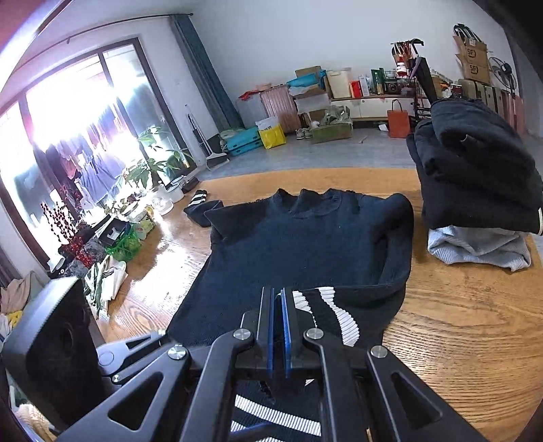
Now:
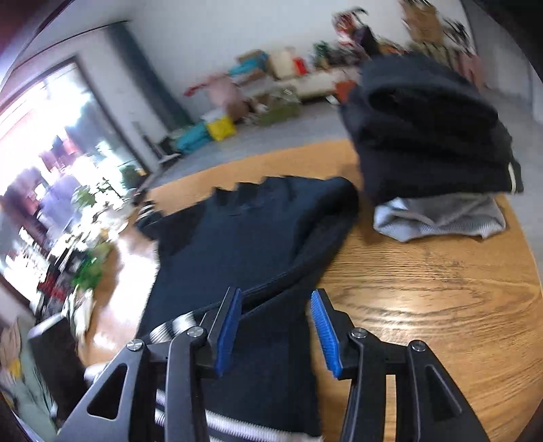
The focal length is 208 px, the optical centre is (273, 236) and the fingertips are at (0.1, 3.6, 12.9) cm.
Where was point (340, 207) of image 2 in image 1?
[398, 226]
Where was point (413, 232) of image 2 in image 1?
[457, 257]
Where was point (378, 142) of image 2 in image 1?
[441, 175]
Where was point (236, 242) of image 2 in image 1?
[300, 242]
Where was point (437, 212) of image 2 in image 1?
[477, 243]
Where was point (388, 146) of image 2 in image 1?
[449, 179]
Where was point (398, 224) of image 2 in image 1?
[446, 248]
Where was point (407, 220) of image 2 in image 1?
[453, 246]
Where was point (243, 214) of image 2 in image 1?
[309, 218]
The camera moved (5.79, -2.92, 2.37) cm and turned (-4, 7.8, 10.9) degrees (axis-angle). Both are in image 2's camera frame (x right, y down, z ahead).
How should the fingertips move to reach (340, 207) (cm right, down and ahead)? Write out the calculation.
Same point in image 1: (398, 226)
Lens distortion: too large to triangulate
Depth ≈ 30.3 cm
Right of the camera ≈ 10.2 cm
Down from the camera ≈ -4.4 cm
Offset = (right, down, depth) − fingertips = (10.2, -4.4, 30.3) − (0.1, 3.6, 12.9) = (10.1, -8.0, 17.4) cm
If I closed now, would that point be between the fingertips? no
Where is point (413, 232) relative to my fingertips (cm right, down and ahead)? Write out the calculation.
Same point in image 1: (457, 257)
Lens distortion: too large to triangulate
Depth ≈ 22.6 cm
Right of the camera ≈ 18.3 cm
Down from the camera ≈ -0.5 cm
Offset = (right, down, depth) − fingertips = (18.3, -0.5, 22.6) − (0.1, 3.6, 12.9) = (18.2, -4.1, 9.7) cm
If I closed now, would that point be between the fingertips? no
